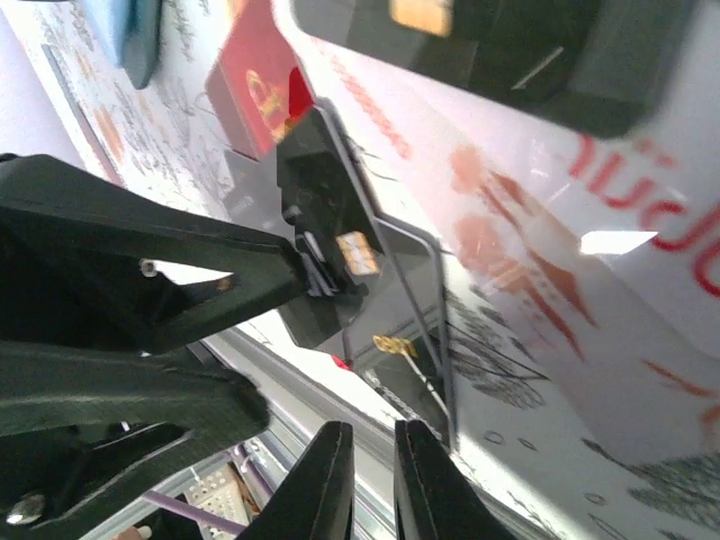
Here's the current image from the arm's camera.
I want to know how far the surface at [60, 464] is from the camera. [centimetres] Answer in a sentence. Answer: It's roughly 11.4 cm from the lens.
depth from camera for the surface at [410, 470]
[centimetres] Tell me briefly. Answer: 7.2 cm from the camera.
If you stretched a string from the surface at [176, 93] straight to the surface at [111, 408], how long would it be? [centimetres] Answer in a sentence. Answer: I'd say 10.6 cm.
Distance of the surface at [447, 387] from the lens? [centimetres] Answer in a sentence. Answer: I'd say 9.1 cm.
How far does the camera sit from the surface at [179, 393]? [centimetres] Answer in a sentence. Answer: The camera is 8.5 cm from the surface at [179, 393].
Please determine how far apart the surface at [60, 464] and the surface at [410, 470] are. [centimetres] Answer in a sentence. Answer: It comes to 9.0 cm.
How far do you reckon the surface at [179, 393] is from the surface at [213, 213]? [centimetres] Tell me briefly. Answer: Roughly 11.2 cm in a straight line.
what is distance of the surface at [111, 408] to the camera
[centimetres] Answer in a sentence. Answer: It's 8.5 cm away.
